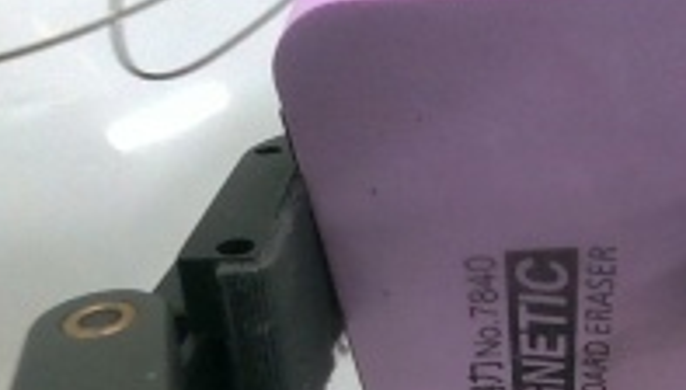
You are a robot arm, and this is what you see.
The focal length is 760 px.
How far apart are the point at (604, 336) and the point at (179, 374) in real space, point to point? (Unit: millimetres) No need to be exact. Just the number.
56
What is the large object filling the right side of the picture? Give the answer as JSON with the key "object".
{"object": "magnetic board eraser"}
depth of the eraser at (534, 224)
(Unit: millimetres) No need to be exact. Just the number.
90
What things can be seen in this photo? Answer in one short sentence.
A purple magnetic board eraser, a dark gripper finger, a thin cable and a shiny white surface are in view.
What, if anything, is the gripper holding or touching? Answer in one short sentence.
The dark gripper finger appears to be touching the side of a purple board eraser.
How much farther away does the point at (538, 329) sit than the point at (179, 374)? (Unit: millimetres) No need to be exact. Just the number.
26
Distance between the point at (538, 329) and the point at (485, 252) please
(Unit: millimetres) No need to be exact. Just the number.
15
